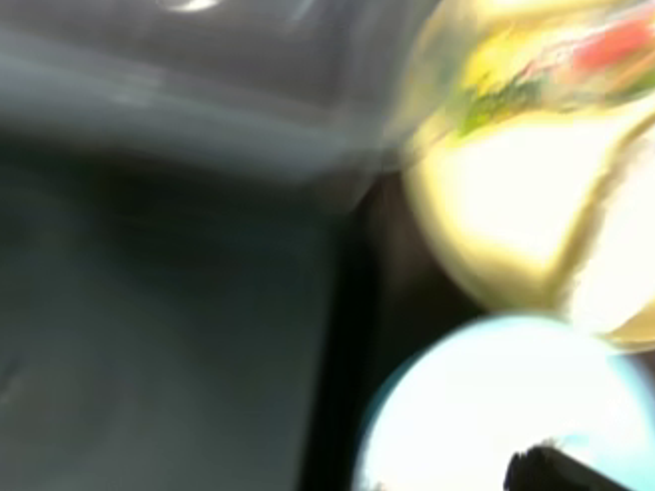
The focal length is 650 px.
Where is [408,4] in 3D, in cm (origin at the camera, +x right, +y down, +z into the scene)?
(3.5, -10.9, 30.2)

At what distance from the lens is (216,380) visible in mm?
267

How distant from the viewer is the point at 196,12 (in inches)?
10.94

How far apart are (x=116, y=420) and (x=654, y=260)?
0.828 ft

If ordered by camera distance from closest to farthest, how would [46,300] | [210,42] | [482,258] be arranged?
[46,300], [210,42], [482,258]

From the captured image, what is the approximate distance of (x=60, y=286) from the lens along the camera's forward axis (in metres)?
0.252

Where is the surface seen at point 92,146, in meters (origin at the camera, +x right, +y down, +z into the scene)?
(-0.097, -0.041, 0.257)

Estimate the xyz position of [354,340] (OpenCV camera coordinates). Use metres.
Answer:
(0.010, 0.041, 0.284)

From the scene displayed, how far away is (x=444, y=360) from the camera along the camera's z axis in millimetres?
273

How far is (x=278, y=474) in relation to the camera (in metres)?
0.271

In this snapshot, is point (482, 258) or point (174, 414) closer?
point (174, 414)

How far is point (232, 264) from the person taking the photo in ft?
0.894

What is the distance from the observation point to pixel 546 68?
1.039 feet

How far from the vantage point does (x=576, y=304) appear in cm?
31.2

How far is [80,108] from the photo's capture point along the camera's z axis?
0.783ft

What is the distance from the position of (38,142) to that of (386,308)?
0.535 feet

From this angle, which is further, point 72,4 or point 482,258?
point 482,258

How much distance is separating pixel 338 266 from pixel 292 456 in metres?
0.083

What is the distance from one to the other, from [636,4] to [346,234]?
16.9cm

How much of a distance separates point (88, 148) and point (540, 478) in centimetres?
22.0

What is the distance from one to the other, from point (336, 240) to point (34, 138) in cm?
13.4

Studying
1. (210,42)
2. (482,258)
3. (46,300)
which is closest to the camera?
(46,300)

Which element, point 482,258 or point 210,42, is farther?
point 482,258
